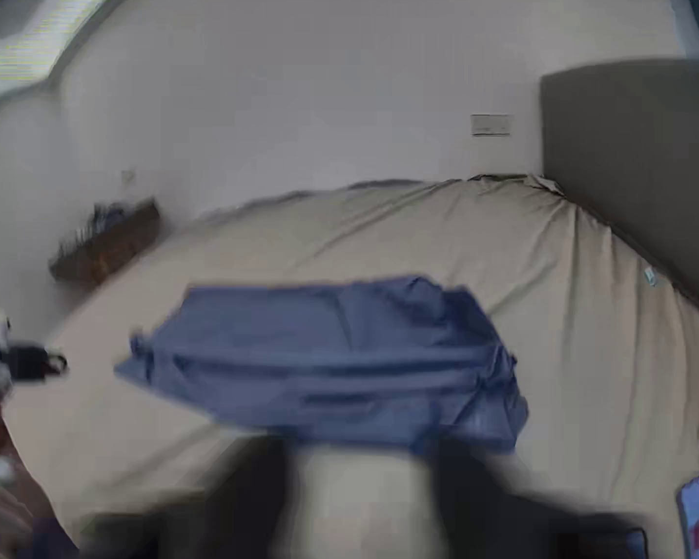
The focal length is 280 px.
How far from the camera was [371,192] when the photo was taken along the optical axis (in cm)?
114.3

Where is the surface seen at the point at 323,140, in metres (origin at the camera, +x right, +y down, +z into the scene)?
(-0.128, -0.671, 1.234)

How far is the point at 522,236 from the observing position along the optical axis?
1.952 feet

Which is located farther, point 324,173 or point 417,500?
point 324,173

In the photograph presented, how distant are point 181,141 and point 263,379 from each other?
5.294 feet

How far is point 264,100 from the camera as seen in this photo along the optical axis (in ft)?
3.800

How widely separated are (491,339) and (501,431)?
118 millimetres

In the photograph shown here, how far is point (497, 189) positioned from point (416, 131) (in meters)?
0.444

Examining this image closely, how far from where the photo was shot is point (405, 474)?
216mm

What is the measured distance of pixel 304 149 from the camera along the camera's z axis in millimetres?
1270

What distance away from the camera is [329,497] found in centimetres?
20.7

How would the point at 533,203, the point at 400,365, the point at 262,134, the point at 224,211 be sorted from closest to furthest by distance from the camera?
the point at 400,365 < the point at 533,203 < the point at 262,134 < the point at 224,211

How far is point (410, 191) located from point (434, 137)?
335 millimetres

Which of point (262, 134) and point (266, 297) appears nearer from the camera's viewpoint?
point (266, 297)

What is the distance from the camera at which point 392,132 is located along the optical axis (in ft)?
3.800

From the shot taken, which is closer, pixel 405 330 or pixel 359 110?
pixel 405 330

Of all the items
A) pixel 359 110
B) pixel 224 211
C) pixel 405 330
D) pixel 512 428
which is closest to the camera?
pixel 512 428

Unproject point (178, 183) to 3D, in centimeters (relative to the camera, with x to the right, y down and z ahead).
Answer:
(-105.5, -62.5, 147.4)

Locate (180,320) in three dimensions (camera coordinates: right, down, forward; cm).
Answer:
(-38.5, 8.2, 55.2)

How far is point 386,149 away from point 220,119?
879 millimetres

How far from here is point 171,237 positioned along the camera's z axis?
4.342 ft

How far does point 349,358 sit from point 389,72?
4.003ft

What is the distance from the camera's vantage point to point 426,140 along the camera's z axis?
1142 millimetres
